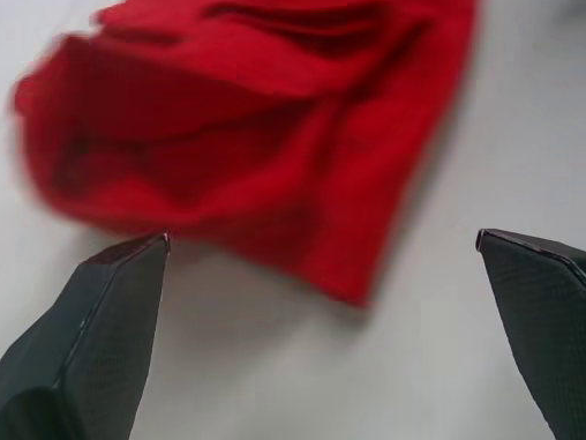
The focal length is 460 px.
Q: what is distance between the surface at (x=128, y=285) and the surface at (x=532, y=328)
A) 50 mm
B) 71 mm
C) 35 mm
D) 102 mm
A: B) 71 mm
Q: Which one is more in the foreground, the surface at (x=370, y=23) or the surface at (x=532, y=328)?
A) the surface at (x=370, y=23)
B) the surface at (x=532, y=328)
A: B) the surface at (x=532, y=328)
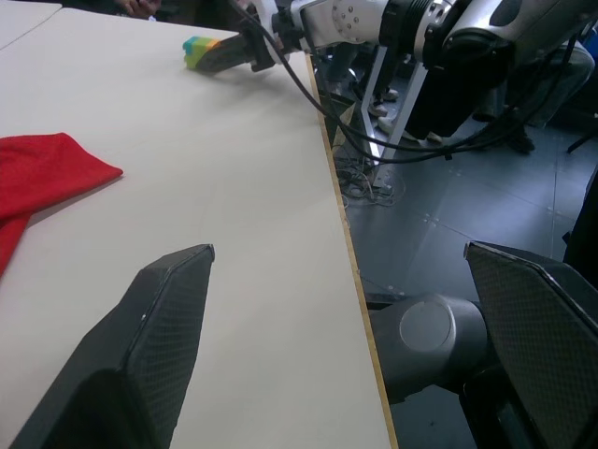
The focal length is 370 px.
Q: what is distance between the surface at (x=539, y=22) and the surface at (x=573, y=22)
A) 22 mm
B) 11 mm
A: A) 22 mm
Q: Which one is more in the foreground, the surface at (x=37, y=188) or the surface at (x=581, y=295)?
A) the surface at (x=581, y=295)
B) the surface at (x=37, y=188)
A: A) the surface at (x=581, y=295)
